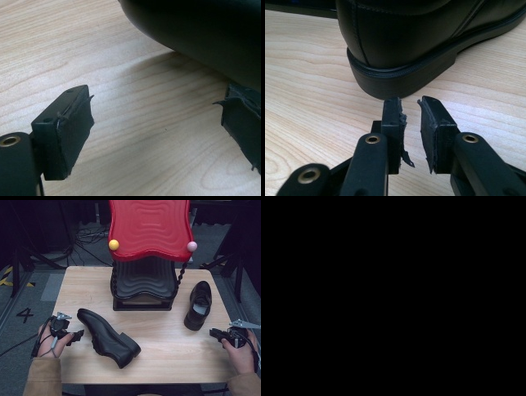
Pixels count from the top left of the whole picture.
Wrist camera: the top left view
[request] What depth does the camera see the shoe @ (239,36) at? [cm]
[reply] About 9 cm.
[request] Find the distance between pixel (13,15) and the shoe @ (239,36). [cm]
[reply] About 19 cm.
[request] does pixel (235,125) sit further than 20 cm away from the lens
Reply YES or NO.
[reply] NO.
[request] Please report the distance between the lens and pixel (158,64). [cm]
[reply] About 17 cm.
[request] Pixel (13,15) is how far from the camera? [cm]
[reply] About 18 cm.
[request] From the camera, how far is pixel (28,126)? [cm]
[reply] About 15 cm.
